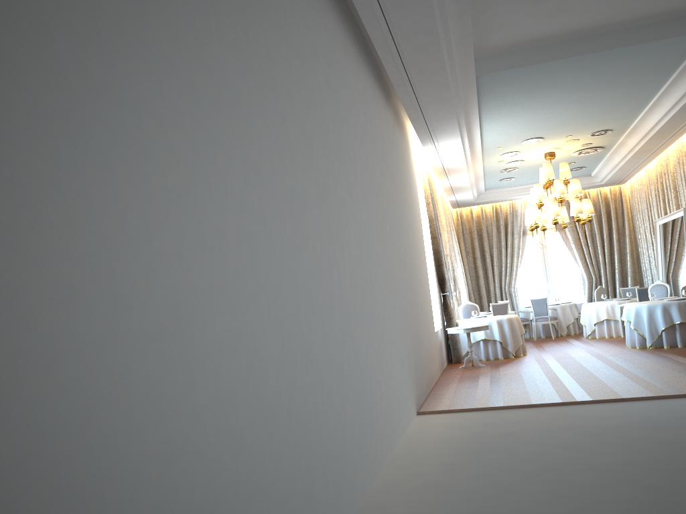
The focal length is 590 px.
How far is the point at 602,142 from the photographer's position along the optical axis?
12843mm

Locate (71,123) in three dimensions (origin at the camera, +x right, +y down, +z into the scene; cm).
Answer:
(-77, -38, 168)

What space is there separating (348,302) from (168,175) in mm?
2611

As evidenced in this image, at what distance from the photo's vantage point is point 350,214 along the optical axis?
16.7ft

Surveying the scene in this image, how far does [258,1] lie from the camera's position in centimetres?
344

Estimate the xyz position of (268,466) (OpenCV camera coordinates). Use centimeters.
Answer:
(-34, 96, 271)

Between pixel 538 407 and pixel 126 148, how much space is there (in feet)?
20.2

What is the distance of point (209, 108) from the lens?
2.59m

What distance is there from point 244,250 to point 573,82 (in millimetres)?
7674

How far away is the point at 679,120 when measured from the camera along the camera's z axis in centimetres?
1072

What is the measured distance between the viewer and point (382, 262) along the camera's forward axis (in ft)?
20.8

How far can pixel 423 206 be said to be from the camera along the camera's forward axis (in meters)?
12.2

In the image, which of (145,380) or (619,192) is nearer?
(145,380)

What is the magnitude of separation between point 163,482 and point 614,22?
25.6 ft

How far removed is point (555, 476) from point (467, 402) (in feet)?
10.5

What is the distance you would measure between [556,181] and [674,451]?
875 cm

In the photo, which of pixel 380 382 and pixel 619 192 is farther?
pixel 619 192

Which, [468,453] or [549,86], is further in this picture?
[549,86]

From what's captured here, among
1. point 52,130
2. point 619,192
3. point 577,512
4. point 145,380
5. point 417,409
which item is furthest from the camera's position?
point 619,192

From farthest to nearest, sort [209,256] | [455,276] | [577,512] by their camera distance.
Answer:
[455,276]
[577,512]
[209,256]

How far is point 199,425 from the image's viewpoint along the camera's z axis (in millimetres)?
2155

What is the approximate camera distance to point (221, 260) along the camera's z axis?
8.23 feet

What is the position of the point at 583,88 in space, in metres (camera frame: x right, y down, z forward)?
(3.72, -2.60, 9.17)
